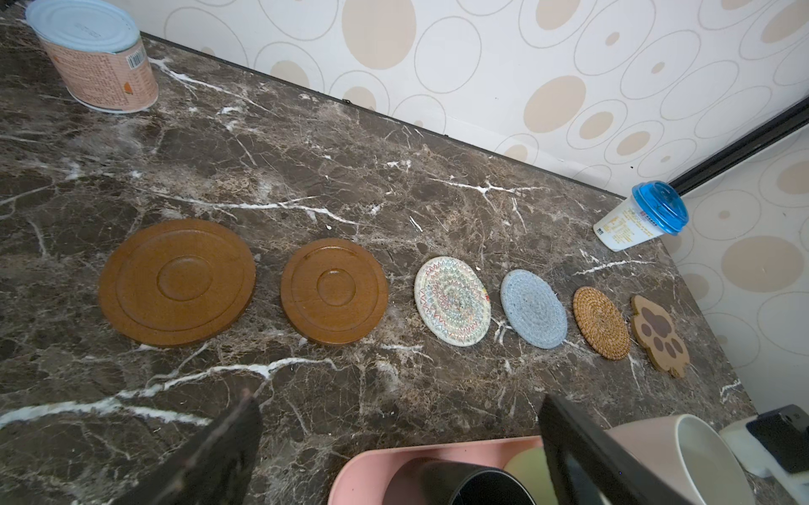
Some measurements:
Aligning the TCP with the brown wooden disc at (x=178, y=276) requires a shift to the left.
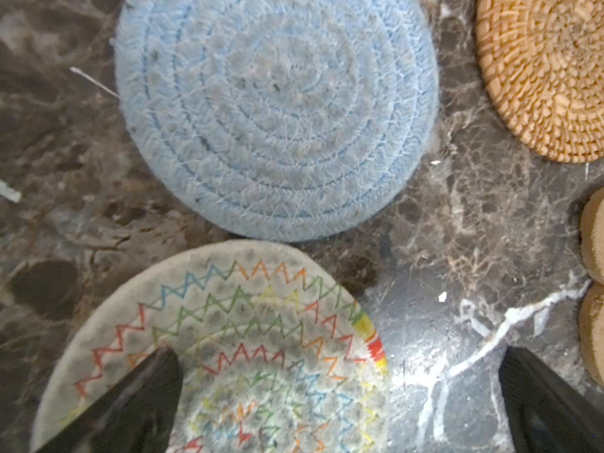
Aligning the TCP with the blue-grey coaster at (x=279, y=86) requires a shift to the left.
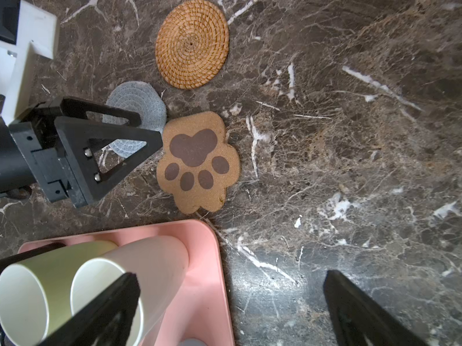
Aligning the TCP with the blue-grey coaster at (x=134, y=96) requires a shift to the left.
